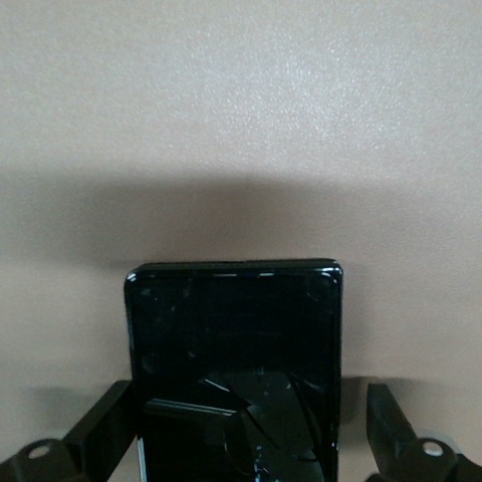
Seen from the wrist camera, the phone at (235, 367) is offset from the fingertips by 0.003 m to the left.
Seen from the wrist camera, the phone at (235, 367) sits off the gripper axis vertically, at 0.025 m up.
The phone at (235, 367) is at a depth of 0.129 m.
